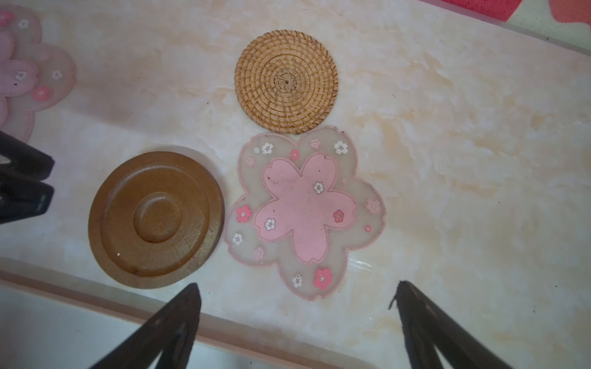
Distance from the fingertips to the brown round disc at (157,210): 15.7 cm.
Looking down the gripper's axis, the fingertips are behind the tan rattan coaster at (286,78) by 17.7 cm.
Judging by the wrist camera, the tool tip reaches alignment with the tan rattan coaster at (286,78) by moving up.
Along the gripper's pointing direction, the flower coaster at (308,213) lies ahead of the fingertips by 10.3 cm.
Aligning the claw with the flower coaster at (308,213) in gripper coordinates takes 1.1 cm to the right and 2.9 cm down.
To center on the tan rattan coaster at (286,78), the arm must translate left.
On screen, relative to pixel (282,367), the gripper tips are higher.
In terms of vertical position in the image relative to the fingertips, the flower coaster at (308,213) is further up.
